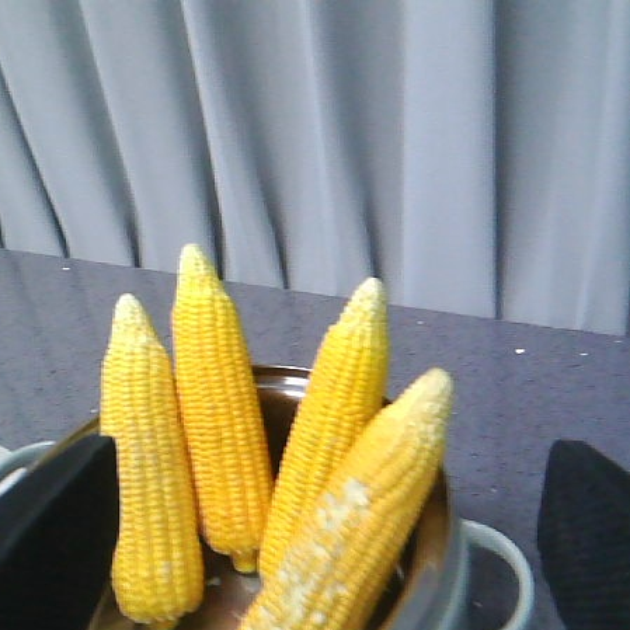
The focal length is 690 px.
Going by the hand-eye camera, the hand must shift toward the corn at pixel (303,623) down.
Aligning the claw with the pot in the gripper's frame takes 3.5 centimetres right and 14.6 centimetres down.
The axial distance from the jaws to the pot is 12.0 centimetres.
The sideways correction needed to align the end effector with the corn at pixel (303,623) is 1.3 centimetres left.
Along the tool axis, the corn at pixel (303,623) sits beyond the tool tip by 14.5 centimetres.
